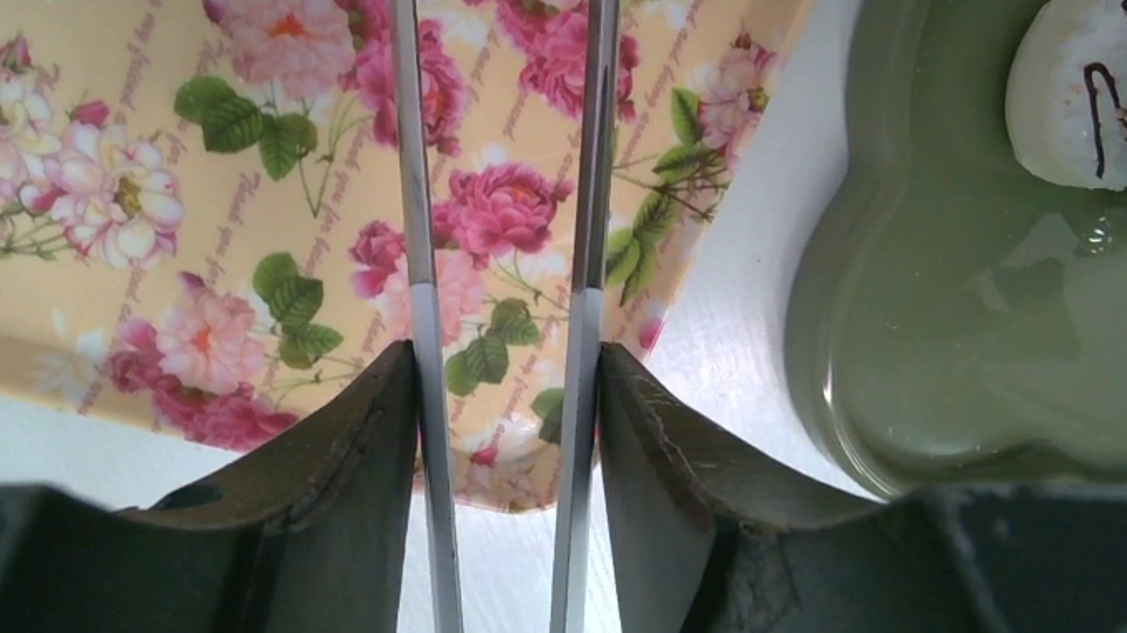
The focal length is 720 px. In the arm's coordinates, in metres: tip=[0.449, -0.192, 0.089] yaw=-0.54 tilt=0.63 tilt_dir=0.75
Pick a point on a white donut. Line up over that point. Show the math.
White donut: pixel (1114, 52)
Spot straight below the gripper: (465, 266)
Error right in the image ≈ 0.187 m
Error up in the image ≈ 0.061 m
Image right, in the arm's axes = (cos(yaw), sin(yaw)) = (cos(-0.54), sin(-0.54)) = (0.858, -0.514)
Image up, in the arm's axes = (-sin(yaw), cos(yaw)) = (0.514, 0.858)
Move = error right · image right + error up · image up = 0.187 · (0.858, -0.514) + 0.061 · (0.514, 0.858) = (0.192, -0.044) m
Target = tip + move = (0.449, -0.192) + (0.192, -0.044) = (0.641, -0.236) m
Distance to move = √(0.192² + (-0.044)²) = 0.197 m
Already lined up (within 0.02 m)? 0.197 ≥ 0.02, so no
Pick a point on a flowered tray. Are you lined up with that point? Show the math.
Flowered tray: pixel (57, 135)
Spot straight below the gripper: (465, 266)
Error right in the image ≈ -0.106 m
Error up in the image ≈ 0.043 m
Image right, in the arm's axes = (cos(yaw), sin(yaw)) = (cos(-0.54), sin(-0.54)) = (0.858, -0.514)
Image up, in the arm's axes = (-sin(yaw), cos(yaw)) = (0.514, 0.858)
Move = error right · image right + error up · image up = -0.106 · (0.858, -0.514) + 0.043 · (0.514, 0.858) = (-0.069, 0.091) m
Target = tip + move = (0.449, -0.192) + (-0.069, 0.091) = (0.380, -0.101) m
Distance to move = √((-0.069)² + 0.091²) = 0.114 m
Lined up (within 0.02 m)? 0.114 ≥ 0.02, so no
